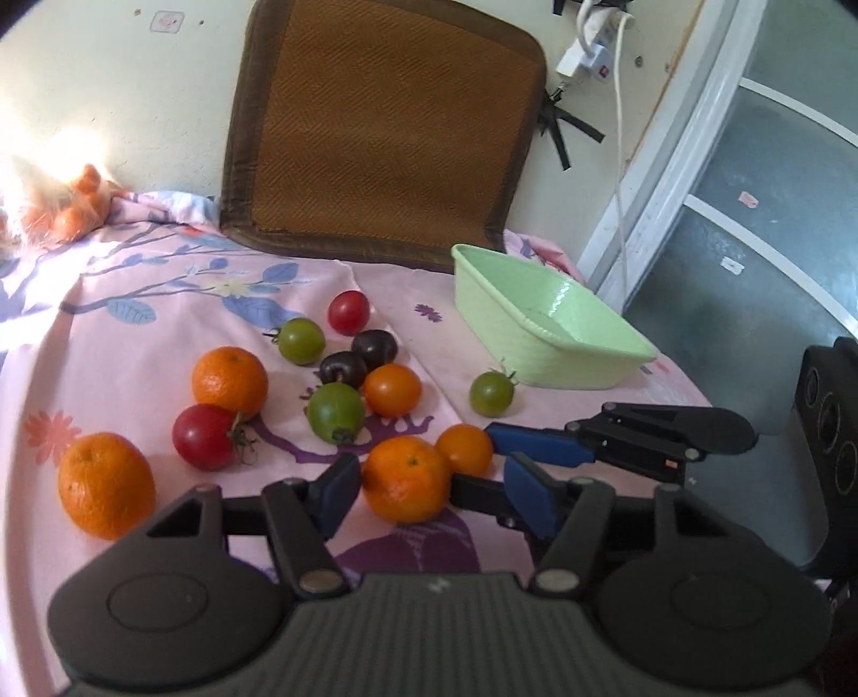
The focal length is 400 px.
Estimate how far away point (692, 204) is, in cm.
54.6
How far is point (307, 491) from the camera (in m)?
0.101
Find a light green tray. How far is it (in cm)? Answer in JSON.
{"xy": [591, 354], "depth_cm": 27.9}
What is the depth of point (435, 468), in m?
0.157
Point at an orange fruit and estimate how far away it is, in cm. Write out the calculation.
Location: (406, 475)
Opposite edges: (406, 436), (406, 523)
Span in the image = 523 − 436 = 87 px
Real span ≈ 3.6 cm
Distance from the camera = focal length × real span / span in the image = 400 × 3.6 / 87 = 16.6 cm
